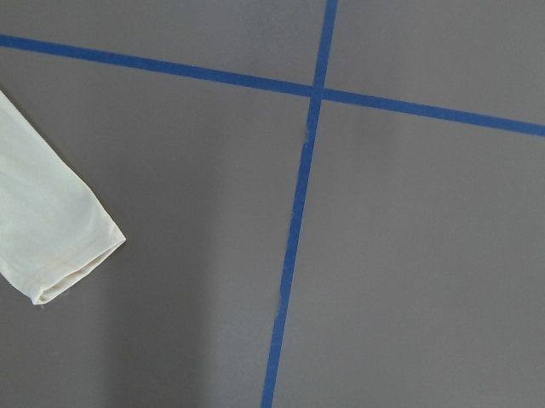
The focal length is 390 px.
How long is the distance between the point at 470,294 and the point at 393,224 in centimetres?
9.6

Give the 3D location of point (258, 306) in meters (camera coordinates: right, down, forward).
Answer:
(-0.014, 0.093, 0.352)

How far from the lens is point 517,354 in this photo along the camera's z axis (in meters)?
0.36

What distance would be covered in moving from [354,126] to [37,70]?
27.8cm

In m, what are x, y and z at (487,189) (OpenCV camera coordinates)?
(0.193, -0.012, 0.355)

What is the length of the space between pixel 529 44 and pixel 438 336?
0.904 feet

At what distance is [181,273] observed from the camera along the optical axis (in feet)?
1.14

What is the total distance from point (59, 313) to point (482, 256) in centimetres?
38.2

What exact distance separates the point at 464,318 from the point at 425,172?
0.14 meters

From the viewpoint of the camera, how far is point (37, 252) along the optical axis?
1.108ft

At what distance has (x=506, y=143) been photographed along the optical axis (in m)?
0.35

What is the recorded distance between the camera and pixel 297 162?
348 millimetres

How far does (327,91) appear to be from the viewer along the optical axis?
1.137 feet

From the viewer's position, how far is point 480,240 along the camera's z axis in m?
0.36

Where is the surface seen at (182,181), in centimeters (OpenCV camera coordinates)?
(-8.0, -1.9, 34.5)

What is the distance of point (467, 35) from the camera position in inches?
13.74

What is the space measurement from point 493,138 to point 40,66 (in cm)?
40.3

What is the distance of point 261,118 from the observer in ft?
1.13
